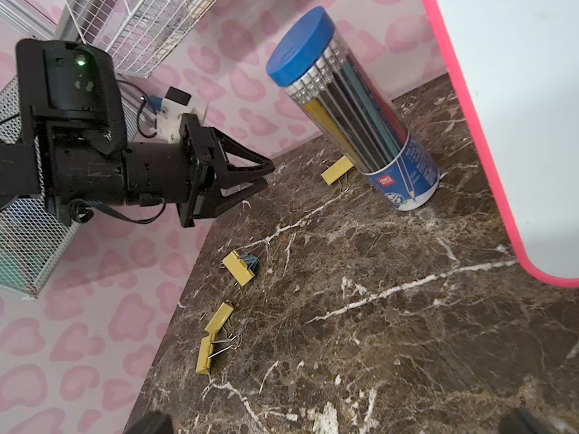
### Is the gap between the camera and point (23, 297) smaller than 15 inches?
no

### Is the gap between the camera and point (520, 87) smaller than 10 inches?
yes

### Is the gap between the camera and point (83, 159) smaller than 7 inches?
no

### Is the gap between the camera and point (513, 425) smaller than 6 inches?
yes

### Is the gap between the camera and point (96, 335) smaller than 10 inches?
no

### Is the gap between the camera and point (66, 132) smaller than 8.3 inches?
no

